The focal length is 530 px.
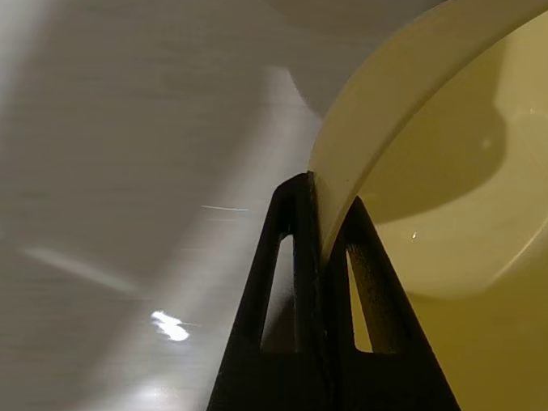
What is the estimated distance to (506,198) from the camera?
18.4 centimetres

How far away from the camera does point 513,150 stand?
6.96 inches

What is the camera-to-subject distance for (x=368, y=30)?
0.833 feet

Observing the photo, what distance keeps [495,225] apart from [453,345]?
0.045 meters

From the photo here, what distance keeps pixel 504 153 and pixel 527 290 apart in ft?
0.166

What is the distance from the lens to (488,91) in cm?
16.5

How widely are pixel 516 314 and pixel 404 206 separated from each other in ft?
0.185

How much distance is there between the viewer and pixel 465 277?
192 mm

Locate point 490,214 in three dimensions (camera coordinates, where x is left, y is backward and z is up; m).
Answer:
(-0.076, -0.185, -0.003)

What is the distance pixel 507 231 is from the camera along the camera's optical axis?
0.188 meters

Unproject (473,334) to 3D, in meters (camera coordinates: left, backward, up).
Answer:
(-0.070, -0.185, -0.046)

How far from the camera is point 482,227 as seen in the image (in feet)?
0.611

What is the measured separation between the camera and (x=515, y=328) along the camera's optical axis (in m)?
0.184

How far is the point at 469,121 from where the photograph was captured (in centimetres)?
17.0

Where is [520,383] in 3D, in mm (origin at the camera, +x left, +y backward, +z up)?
(-81, -173, -59)
